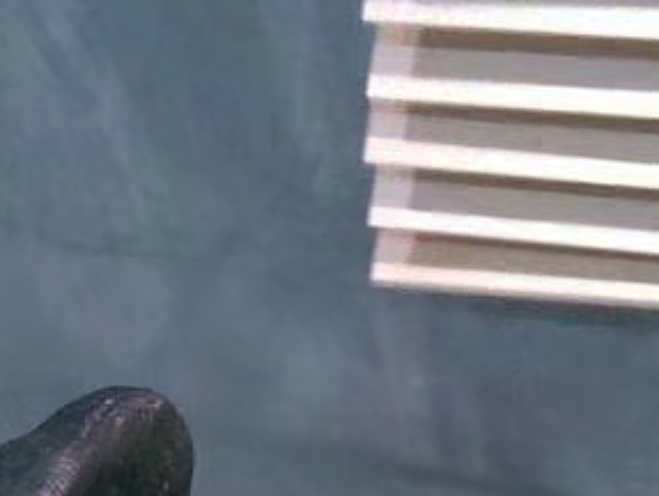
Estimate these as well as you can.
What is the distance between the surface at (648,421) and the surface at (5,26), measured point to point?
Around 36.2 cm, point to point.
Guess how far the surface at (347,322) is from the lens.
Somewhere near 48.4 cm.
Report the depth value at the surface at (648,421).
It's roughly 45.8 cm from the lens.
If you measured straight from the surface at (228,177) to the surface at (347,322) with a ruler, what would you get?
Roughly 9.6 cm.
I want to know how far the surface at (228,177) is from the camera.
I'd say 45.6 cm.
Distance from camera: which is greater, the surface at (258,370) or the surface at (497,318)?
Probably the surface at (258,370).
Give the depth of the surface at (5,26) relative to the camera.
Roughly 44.9 cm.
